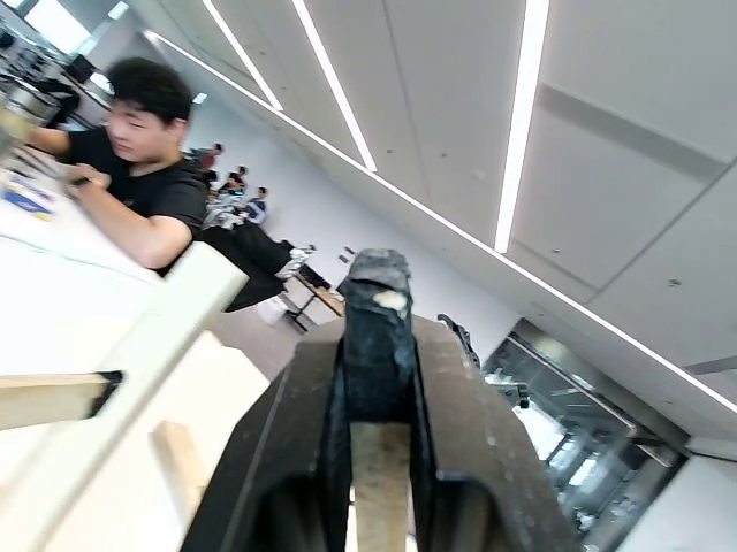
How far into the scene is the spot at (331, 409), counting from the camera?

63 mm

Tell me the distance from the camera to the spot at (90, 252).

696 mm

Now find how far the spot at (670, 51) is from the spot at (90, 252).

2340 mm

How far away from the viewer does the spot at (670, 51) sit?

1556 mm

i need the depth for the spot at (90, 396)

192 mm

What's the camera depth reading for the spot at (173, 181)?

993 mm

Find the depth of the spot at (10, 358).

343 mm

